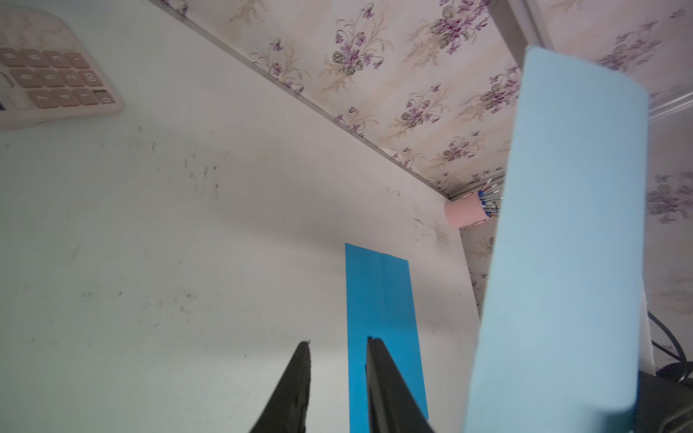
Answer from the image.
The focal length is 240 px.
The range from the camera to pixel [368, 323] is 45 centimetres.
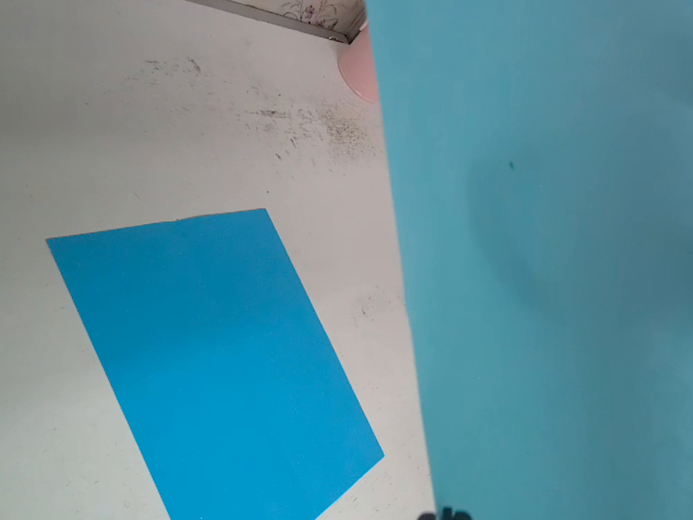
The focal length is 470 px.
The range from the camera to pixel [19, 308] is 40 centimetres.
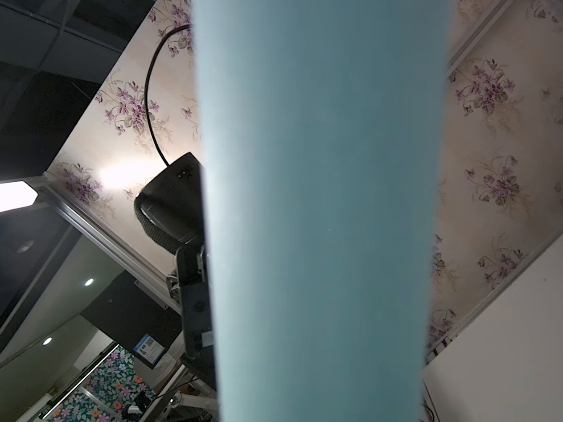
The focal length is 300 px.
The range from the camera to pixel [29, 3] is 215 centimetres.
